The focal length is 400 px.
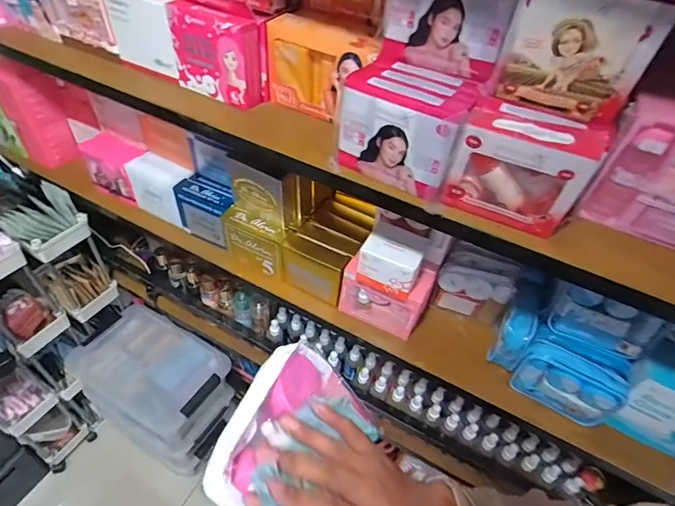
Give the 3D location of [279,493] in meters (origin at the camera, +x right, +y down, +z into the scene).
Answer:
(-0.038, 0.159, 0.262)

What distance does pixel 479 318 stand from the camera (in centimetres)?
78.3

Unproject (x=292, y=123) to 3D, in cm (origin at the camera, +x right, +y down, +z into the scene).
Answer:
(-7.2, -20.7, 63.2)

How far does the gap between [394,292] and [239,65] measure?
41.7 centimetres

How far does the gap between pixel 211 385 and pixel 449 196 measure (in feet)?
2.990

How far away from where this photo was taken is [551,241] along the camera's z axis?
442mm

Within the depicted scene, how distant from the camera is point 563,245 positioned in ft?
1.471

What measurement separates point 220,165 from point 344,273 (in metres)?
0.335

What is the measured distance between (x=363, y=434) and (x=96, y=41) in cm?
76.8

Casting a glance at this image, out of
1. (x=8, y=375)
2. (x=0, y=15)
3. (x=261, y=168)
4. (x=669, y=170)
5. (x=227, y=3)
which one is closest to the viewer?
(x=669, y=170)

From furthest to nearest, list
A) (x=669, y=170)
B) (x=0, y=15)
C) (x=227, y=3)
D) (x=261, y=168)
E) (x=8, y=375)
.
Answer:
(x=8, y=375)
(x=0, y=15)
(x=261, y=168)
(x=227, y=3)
(x=669, y=170)

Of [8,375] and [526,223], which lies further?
[8,375]

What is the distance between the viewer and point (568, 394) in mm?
631

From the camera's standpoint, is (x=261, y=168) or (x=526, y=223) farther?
(x=261, y=168)

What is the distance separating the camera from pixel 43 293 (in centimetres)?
103.8

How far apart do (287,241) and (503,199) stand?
44.4 cm

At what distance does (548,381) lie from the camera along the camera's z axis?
25.15 inches

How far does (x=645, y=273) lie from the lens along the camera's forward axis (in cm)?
43.1

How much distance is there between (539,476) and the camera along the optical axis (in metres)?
0.812

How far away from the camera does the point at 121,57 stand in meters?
0.687

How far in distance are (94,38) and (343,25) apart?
0.437 m

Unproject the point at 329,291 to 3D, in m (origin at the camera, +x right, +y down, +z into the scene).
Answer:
(-0.016, 0.074, 0.770)

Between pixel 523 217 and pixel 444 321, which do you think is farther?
pixel 444 321
